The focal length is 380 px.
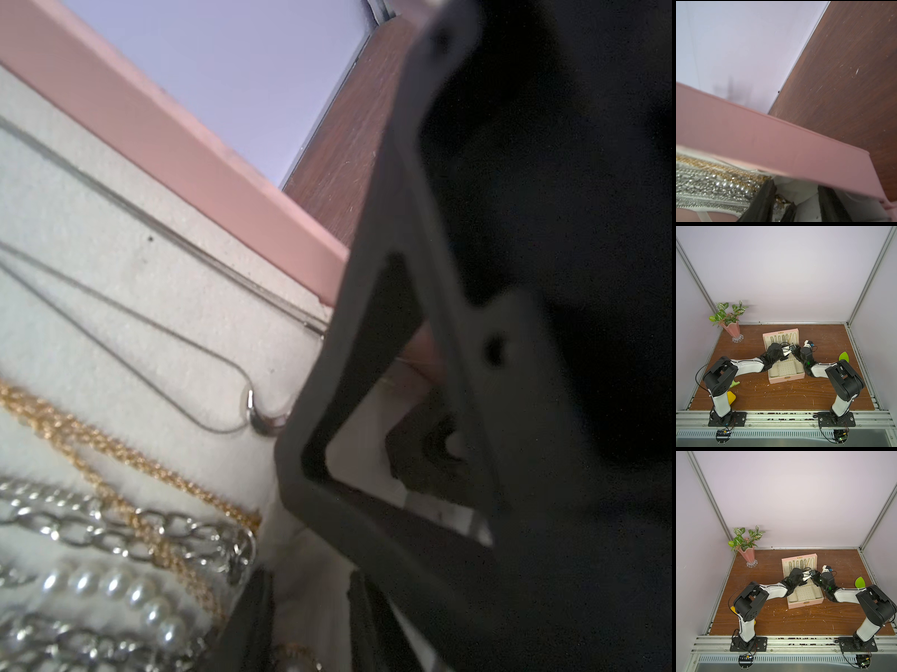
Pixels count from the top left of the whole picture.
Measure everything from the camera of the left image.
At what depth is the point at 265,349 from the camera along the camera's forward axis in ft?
0.374

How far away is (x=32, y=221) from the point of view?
0.074 m

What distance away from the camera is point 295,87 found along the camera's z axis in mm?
458

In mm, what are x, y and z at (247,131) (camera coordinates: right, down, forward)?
(-101, -214, 430)

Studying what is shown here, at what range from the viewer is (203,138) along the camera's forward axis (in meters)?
0.085

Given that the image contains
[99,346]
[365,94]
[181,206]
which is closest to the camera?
[99,346]

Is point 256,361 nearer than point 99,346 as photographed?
No

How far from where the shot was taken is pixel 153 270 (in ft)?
0.284

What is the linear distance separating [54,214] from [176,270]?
2.6cm

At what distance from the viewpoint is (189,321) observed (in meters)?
0.091

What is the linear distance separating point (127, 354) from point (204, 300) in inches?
1.07

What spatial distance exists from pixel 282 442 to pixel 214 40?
1.435 ft

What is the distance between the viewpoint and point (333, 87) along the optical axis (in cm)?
48.7

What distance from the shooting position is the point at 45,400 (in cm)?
7.2

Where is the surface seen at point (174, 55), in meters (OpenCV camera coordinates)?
(-0.157, -0.250, 0.366)

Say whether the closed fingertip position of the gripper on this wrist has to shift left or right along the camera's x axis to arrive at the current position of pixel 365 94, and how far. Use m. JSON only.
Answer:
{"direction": "right", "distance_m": 0.036}

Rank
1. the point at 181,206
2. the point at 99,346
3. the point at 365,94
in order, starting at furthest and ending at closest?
the point at 365,94 → the point at 181,206 → the point at 99,346

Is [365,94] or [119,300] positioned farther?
[365,94]

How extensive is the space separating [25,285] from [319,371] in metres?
0.063

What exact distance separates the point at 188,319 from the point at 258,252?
35 millimetres

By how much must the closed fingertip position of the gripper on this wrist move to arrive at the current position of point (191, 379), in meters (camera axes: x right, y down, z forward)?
(-0.028, -0.046, -0.003)

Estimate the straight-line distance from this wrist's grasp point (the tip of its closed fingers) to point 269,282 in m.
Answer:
0.078

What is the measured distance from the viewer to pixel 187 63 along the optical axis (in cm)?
37.5

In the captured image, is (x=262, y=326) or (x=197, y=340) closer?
(x=197, y=340)

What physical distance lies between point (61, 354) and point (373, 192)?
7.0cm

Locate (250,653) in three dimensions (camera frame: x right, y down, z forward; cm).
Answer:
(-1.5, 5.3, 6.3)
